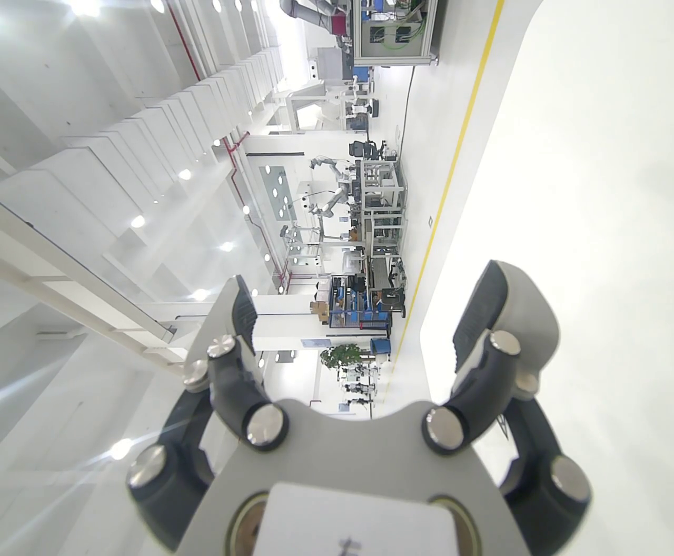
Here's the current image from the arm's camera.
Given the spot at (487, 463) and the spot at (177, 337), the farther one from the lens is the spot at (177, 337).
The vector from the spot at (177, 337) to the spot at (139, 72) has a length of 15.3 ft.
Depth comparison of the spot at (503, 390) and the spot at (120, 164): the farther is the spot at (120, 164).
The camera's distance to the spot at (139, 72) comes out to 12.1 ft.
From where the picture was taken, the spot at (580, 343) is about 0.9 ft away.
